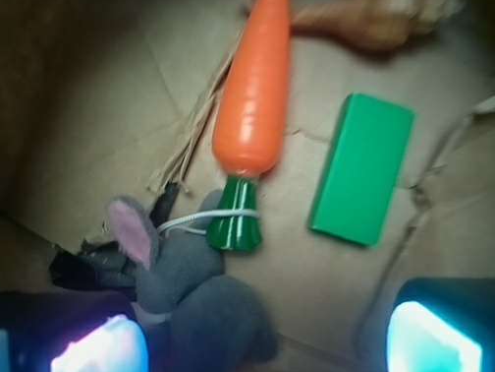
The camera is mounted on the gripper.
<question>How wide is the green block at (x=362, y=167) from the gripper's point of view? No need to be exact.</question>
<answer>3 centimeters or so.</answer>
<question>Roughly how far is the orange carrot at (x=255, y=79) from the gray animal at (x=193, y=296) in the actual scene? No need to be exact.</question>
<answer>9 centimeters or so.</answer>
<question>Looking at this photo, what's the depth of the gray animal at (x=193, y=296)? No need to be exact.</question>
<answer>About 12 centimeters.</answer>
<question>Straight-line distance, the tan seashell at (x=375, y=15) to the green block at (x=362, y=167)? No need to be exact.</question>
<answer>Roughly 7 centimeters in a straight line.</answer>
